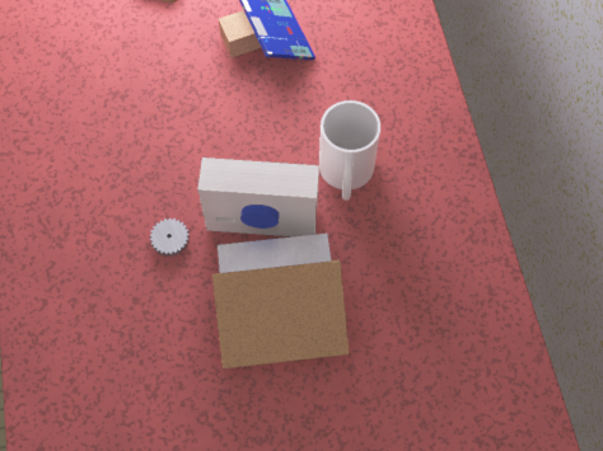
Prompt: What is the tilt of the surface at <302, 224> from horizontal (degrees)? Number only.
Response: 90

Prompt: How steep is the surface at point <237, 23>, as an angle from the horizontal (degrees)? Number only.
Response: 0

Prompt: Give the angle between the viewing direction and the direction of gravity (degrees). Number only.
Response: 24

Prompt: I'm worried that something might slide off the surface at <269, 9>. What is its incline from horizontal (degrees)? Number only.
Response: 34

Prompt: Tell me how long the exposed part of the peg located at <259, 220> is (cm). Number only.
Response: 1.1

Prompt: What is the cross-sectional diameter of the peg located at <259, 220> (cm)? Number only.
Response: 4.6

